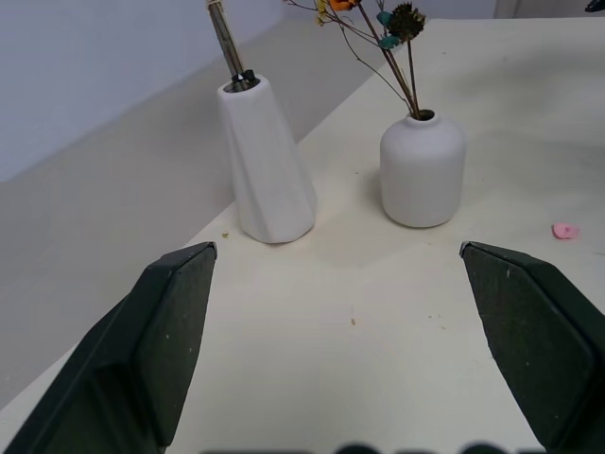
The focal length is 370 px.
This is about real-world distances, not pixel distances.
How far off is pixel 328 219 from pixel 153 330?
309 mm

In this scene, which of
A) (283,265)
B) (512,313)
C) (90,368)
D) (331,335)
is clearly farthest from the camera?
(283,265)

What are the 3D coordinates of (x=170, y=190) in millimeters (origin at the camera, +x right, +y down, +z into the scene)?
(-161, -47, 453)

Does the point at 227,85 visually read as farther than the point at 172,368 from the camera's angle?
Yes

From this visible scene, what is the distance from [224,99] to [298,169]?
85 mm

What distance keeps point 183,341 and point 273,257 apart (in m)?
0.27

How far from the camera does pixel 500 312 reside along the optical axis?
8.5cm

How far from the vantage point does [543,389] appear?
0.07m

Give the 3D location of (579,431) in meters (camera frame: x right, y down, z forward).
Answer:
(0.047, 0.035, 0.063)

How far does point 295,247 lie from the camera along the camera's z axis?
349 mm

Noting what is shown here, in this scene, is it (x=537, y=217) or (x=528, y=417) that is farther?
(x=537, y=217)

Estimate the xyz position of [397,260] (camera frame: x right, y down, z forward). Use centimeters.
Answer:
(8.0, 2.6, 31.5)

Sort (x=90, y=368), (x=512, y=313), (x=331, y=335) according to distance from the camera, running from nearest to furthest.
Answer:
(x=90, y=368) → (x=512, y=313) → (x=331, y=335)

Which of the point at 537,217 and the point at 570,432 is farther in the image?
the point at 537,217

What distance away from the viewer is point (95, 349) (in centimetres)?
6.0

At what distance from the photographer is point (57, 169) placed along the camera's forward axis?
0.56m

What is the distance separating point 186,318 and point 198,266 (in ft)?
0.04

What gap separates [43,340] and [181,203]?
188mm

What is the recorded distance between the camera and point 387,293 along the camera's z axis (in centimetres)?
29.4

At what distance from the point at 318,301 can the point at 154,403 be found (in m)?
0.24

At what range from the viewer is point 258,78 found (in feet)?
0.92

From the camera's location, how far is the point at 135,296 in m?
0.07

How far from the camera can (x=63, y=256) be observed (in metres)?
0.40
